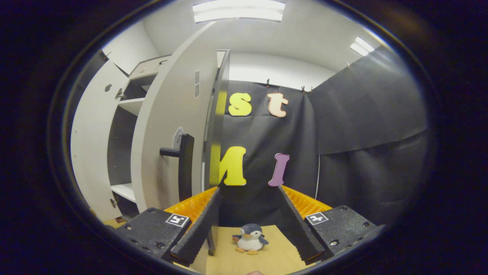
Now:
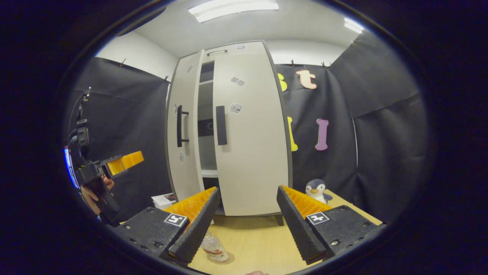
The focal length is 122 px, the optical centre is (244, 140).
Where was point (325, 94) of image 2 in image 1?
[293, 124]
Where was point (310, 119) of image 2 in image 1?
[268, 152]
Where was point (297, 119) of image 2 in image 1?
[252, 151]
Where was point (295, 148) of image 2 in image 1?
[243, 182]
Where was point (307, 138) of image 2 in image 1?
[259, 173]
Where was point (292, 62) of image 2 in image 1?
[267, 81]
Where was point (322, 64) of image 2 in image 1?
[302, 88]
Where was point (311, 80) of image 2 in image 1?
[281, 106]
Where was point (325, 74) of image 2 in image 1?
[301, 100]
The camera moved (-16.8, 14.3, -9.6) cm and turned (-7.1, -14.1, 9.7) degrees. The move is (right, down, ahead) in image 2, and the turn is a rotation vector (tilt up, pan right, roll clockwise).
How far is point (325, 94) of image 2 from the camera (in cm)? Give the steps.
Same point in image 1: (293, 124)
Lens distortion: too large to triangulate
Estimated depth ≈ 83.6 cm
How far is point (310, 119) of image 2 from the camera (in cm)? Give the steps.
Same point in image 1: (268, 152)
Lens distortion: too large to triangulate
Estimated depth ≈ 89.0 cm
